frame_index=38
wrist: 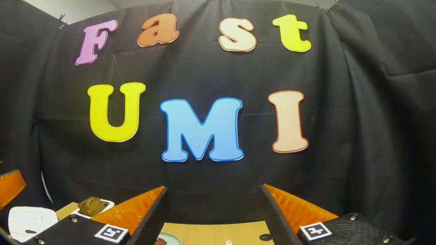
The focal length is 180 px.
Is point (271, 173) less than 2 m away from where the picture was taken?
yes
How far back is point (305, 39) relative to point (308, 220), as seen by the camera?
Something like 0.694 m.
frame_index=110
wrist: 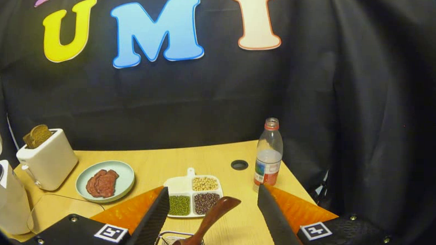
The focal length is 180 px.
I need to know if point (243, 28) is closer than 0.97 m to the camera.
yes
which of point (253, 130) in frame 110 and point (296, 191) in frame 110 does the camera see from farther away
Point (253, 130) in frame 110.
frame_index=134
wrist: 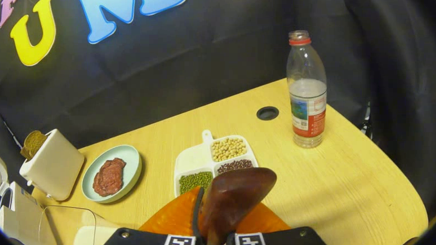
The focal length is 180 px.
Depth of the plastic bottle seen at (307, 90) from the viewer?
0.216 m.
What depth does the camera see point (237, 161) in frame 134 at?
Somewhere near 0.300 m.
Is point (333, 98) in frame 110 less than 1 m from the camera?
yes
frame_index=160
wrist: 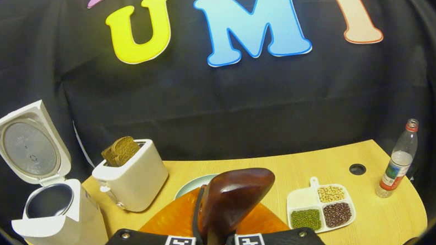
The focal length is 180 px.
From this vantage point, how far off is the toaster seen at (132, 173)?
Depth: 0.386 m.
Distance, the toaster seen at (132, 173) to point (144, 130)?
0.314 m or so.
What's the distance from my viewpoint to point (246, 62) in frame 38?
The depth is 0.752 m.
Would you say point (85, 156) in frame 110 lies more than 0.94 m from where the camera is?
no
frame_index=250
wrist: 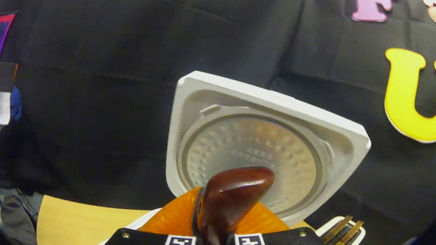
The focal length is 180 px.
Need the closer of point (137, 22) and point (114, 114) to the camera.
Going with point (137, 22).
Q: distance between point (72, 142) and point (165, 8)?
About 0.744 m apart.
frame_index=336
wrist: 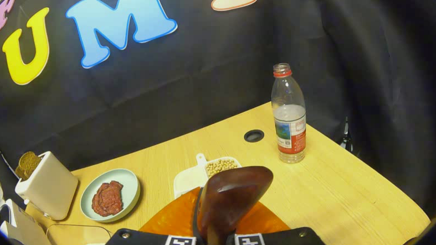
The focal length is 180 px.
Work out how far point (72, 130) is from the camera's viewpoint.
It's roughly 0.489 m from the lens.
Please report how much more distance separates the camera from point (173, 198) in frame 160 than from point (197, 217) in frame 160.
by 0.360 m
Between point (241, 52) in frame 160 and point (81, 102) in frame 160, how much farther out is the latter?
About 0.165 m.
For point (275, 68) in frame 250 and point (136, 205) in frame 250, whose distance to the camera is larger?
Point (136, 205) in frame 250 is the more distant one.
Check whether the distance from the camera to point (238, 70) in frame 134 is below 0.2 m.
no
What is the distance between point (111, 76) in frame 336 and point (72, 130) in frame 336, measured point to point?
It comes to 0.283 m.
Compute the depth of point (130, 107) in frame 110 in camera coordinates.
About 0.600 m from the camera.
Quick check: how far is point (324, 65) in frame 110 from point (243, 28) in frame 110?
~0.354 m
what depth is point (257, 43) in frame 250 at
Maybe 0.666 m.
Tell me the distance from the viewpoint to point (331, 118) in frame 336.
It's 0.617 m away.
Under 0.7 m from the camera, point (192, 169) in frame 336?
yes
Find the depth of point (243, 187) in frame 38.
0.708 m or so.
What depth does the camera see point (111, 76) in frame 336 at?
That's 0.462 m.
